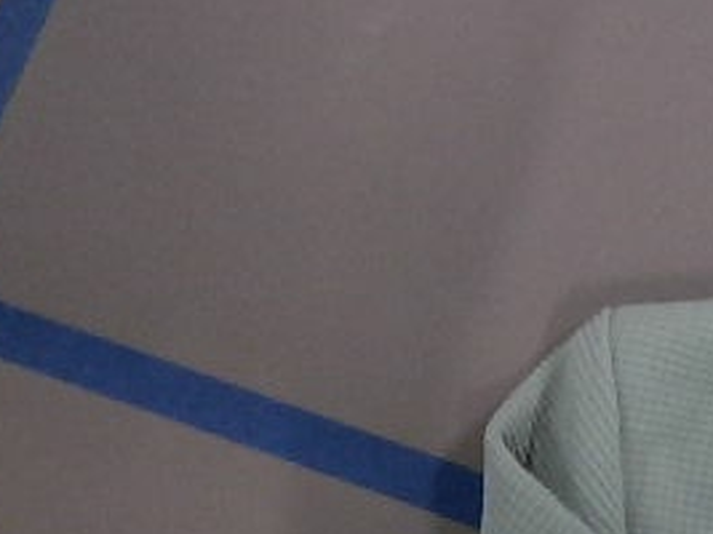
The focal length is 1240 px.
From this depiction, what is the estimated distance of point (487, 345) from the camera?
0.243 metres

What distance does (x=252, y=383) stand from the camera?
0.243 metres

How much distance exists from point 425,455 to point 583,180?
6.3 cm

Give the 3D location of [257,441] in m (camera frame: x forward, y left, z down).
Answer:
(0.241, 0.018, 0.033)

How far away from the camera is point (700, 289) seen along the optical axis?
0.244 m

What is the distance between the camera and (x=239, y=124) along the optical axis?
251 millimetres

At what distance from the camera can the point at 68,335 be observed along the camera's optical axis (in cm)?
24.5

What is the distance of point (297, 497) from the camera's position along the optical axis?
0.239 metres

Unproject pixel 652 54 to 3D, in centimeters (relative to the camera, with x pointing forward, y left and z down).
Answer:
(25.2, -6.1, -4.4)

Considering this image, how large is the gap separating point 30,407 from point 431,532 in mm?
78

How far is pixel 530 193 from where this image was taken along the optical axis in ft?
0.812

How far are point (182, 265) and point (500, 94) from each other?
72mm

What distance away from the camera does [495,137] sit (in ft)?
0.818

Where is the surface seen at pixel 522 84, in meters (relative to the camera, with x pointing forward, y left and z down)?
(0.251, -0.034, -0.037)

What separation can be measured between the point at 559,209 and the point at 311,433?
0.215 ft

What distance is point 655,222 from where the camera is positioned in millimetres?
246
